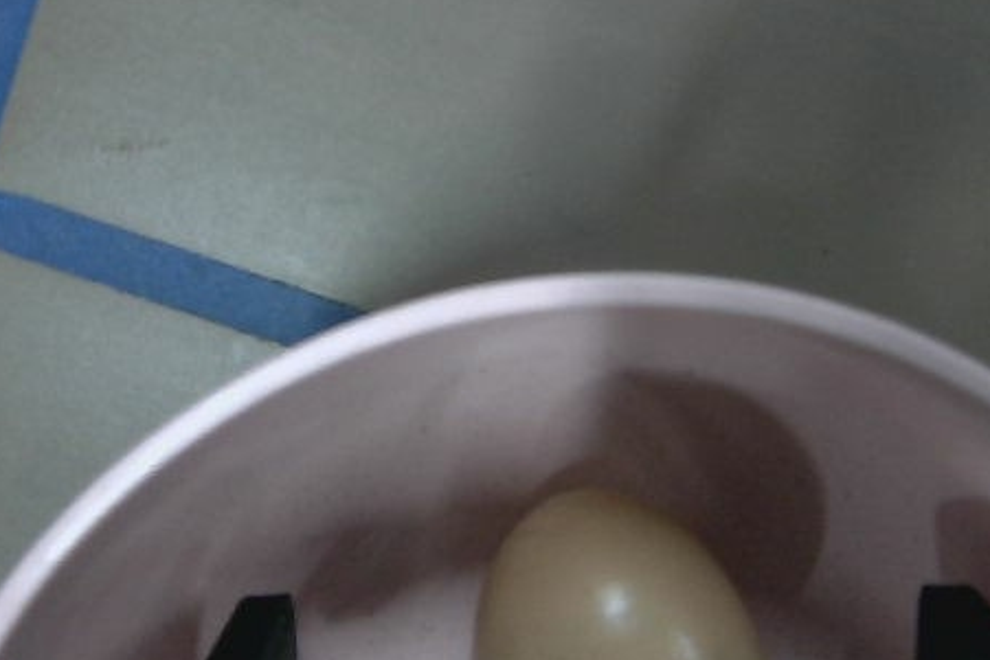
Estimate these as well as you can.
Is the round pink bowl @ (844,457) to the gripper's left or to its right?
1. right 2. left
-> 1
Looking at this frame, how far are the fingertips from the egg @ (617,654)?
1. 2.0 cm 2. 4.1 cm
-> 1
